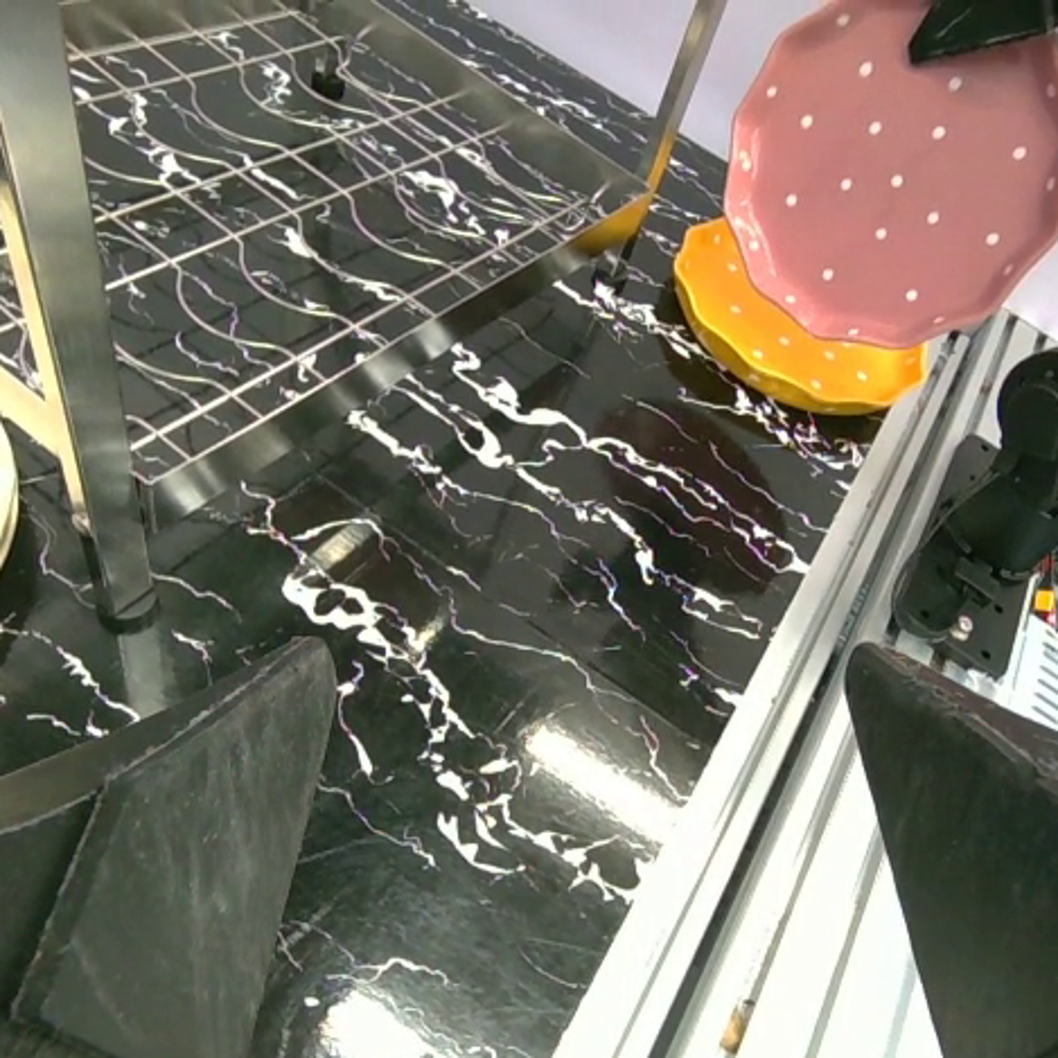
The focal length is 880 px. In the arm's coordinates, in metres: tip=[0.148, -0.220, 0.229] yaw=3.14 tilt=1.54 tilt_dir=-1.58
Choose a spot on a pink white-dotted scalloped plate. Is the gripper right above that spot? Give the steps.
Pink white-dotted scalloped plate: pixel (898, 192)
Where the gripper would land: (408, 972)
Error right in the image ≈ 0.196 m
Error up in the image ≈ 0.390 m
Image right, in the arm's axes = (cos(yaw), sin(yaw)) = (cos(3.14), sin(3.14)) = (-1.000, 0.002)
Image up, in the arm's axes = (-sin(yaw), cos(yaw)) = (-0.002, -1.000)
Move = error right · image right + error up · image up = 0.196 · (-1.000, 0.002) + 0.390 · (-0.002, -1.000) = (-0.197, -0.390) m
New position = tip + move = (0.148, -0.220) + (-0.197, -0.390) = (-0.049, -0.610) m
Distance to move = √((-0.197)² + (-0.390)²) = 0.437 m
Lined up (within 0.02 m)? 0.437 ≥ 0.02, so no
